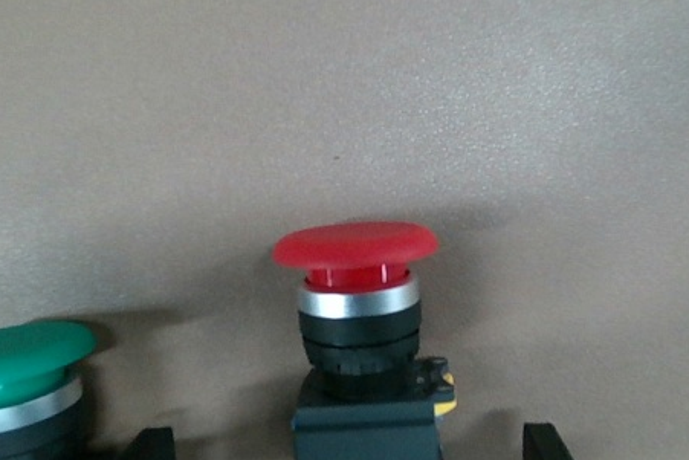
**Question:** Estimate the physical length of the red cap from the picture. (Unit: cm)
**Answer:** 3.6 centimeters

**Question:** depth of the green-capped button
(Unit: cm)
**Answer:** 13.8 centimeters

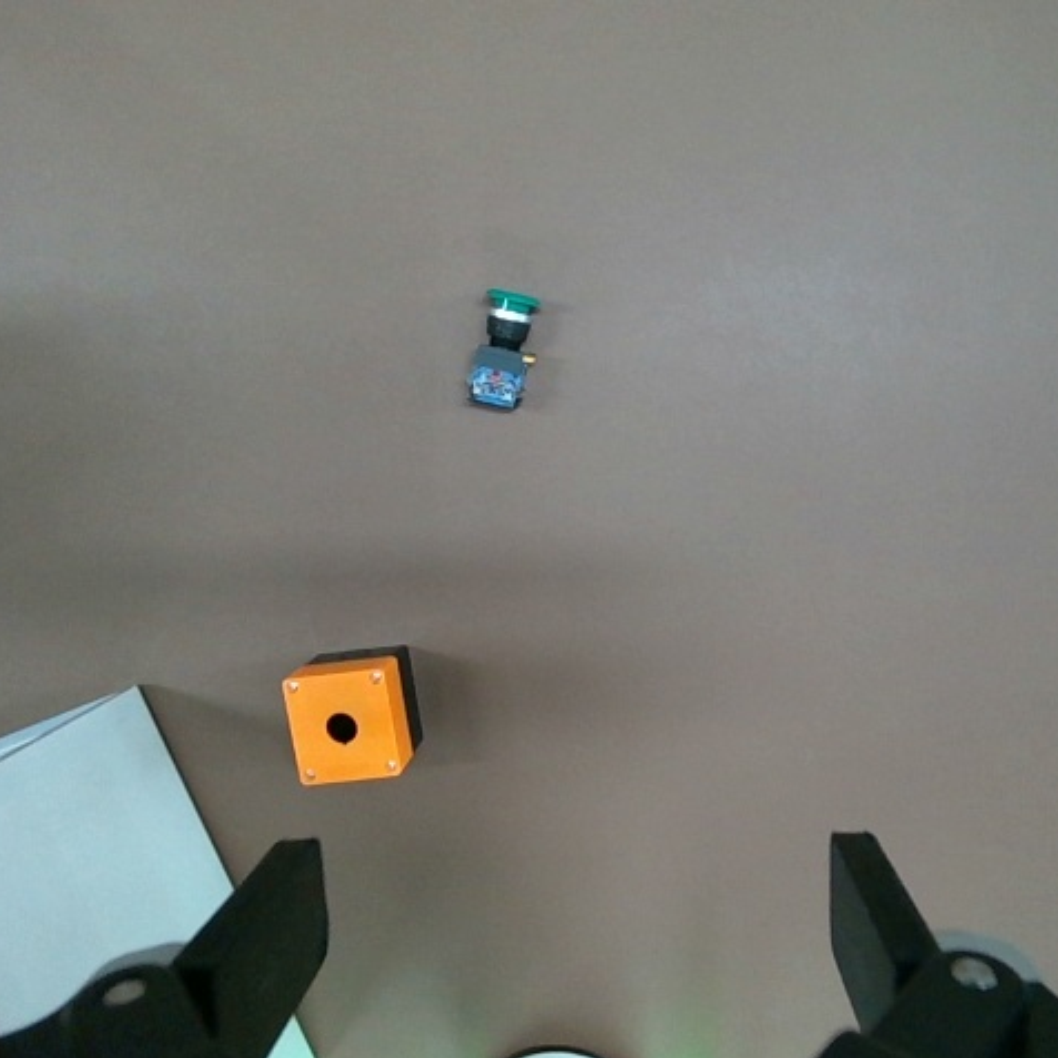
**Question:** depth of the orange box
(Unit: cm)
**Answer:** 59.4 centimeters

